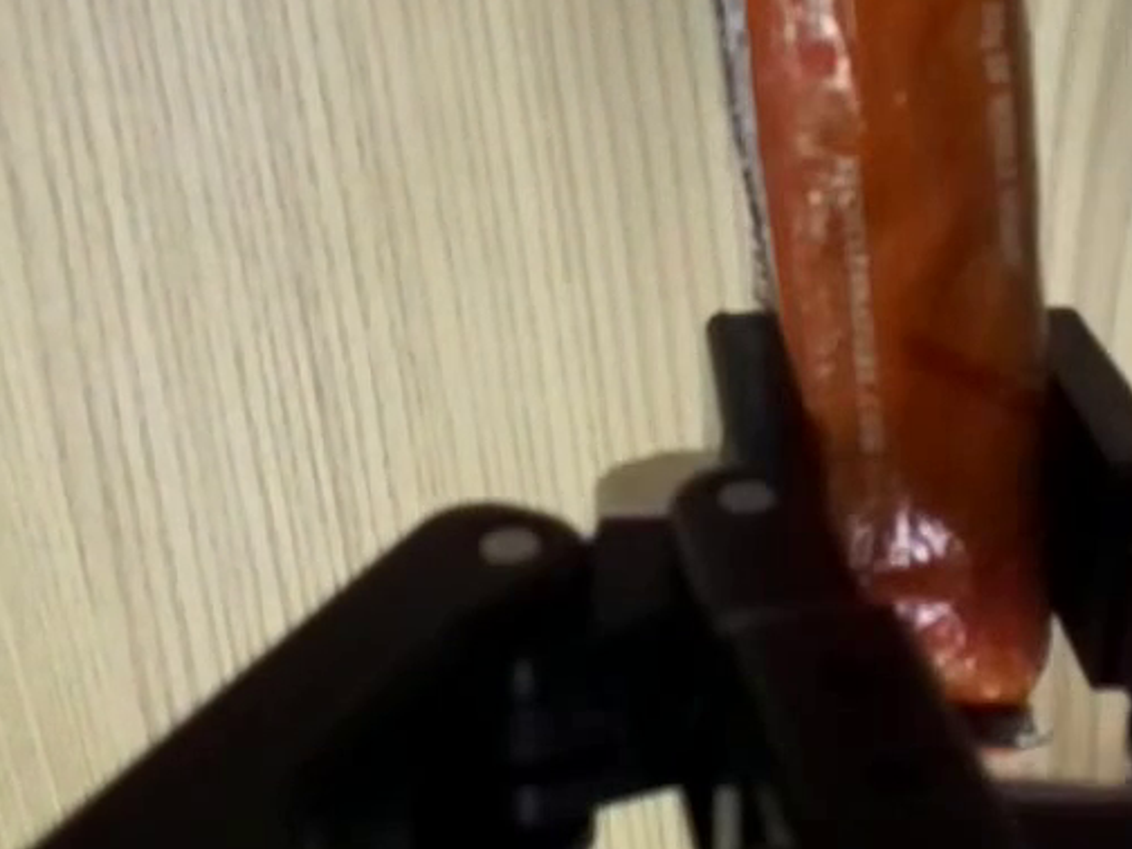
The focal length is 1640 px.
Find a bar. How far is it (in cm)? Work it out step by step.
Pixel: (888, 61)
Endpoints: (734, 111), (1029, 87)
Size in pixels = sqrt((1029 - 734)^2 + (111 - 87)^2) = 296 px
Physical size ≈ 2.6 cm
Distance = focal length * physical size / size in pixels = 1640 * 2.6 / 296 = 14.4 cm
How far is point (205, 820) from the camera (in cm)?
9.1
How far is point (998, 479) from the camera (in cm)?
14.4
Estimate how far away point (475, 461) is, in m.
0.30
